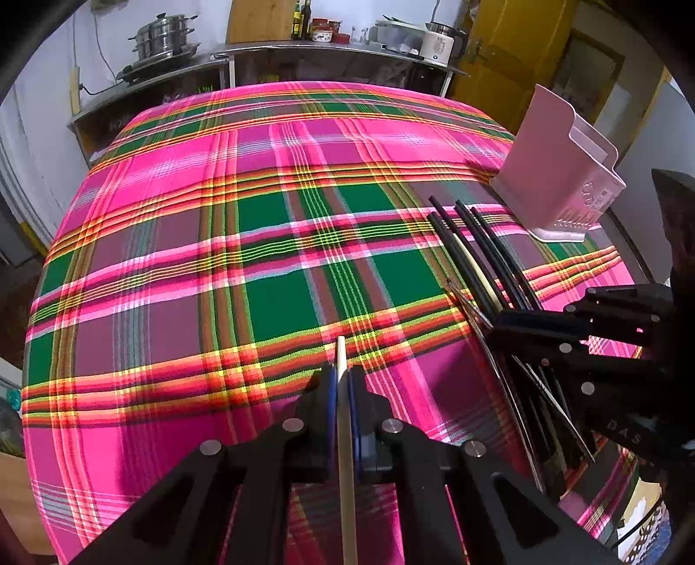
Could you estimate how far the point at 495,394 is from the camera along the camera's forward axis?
0.443ft

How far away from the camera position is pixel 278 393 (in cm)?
12.1

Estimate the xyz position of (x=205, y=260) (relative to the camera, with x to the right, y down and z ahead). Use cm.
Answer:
(-8.7, -2.7, 14.9)

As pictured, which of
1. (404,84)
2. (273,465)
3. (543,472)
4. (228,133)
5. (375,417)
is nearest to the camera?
(273,465)

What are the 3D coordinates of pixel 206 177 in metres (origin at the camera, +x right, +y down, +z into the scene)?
(-0.118, -0.108, 0.186)

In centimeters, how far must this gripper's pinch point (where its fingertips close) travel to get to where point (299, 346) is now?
2.7

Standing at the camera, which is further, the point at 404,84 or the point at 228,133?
the point at 404,84

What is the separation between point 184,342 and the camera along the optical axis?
0.404 feet

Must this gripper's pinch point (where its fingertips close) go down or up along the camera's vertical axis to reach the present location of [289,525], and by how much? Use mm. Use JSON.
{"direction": "down", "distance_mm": 67}

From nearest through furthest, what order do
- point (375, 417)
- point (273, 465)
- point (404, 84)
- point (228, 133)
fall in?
point (273, 465) < point (375, 417) < point (228, 133) < point (404, 84)

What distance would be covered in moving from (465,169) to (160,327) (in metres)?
0.316

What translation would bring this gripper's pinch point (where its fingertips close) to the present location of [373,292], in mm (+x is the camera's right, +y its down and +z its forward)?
(17, -41, 25)

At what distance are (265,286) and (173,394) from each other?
0.260 feet

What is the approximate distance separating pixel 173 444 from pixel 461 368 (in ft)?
0.525

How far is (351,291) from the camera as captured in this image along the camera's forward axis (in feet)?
0.503

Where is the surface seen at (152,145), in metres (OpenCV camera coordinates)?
(-0.229, -0.189, 0.213)

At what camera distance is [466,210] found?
8.11 inches

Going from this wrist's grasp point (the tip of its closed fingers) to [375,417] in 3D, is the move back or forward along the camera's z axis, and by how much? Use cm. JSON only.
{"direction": "back", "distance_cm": 4.4}

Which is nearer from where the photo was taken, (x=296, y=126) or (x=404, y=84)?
(x=296, y=126)

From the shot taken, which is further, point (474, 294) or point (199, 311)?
point (474, 294)

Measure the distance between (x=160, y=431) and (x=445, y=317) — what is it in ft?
0.566

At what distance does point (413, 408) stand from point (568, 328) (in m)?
0.097

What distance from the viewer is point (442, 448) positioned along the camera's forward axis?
70 millimetres

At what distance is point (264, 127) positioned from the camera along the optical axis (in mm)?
241

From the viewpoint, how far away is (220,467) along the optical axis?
0.059m

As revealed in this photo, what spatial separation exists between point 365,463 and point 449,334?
104mm

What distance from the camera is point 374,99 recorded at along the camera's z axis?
33.9cm
